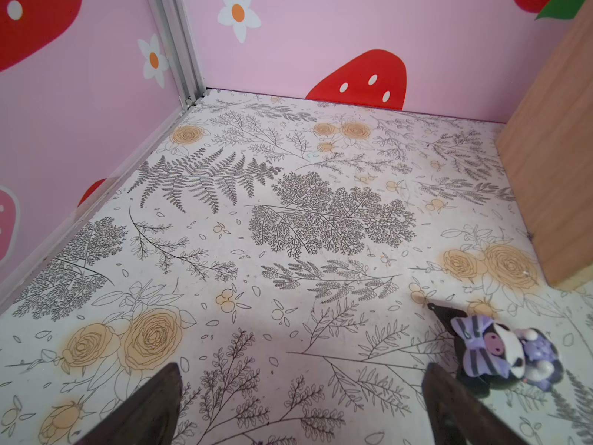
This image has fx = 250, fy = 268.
does the point at (473,339) sit closer to the lens than the point at (526,188) does
Write 1 for yes and 0 for no.
1

Let me know the depth of the point at (199,115). Use a full sentence.
In camera coordinates, the point at (199,115) has a depth of 35.5 cm.

Can you tell how far the point at (244,142) is from the camera? Use a full sentence.
The point at (244,142) lies at roughly 31.4 cm from the camera.

Which is the more distant of the point at (379,213) and the point at (338,347)? Use a full sentence.
Of the point at (379,213) and the point at (338,347), the one sitting further away is the point at (379,213).

Please report the distance between the lens and the point at (108,24). Use a full sentence.
Measured from the camera, the point at (108,24) is 30.6 cm away.

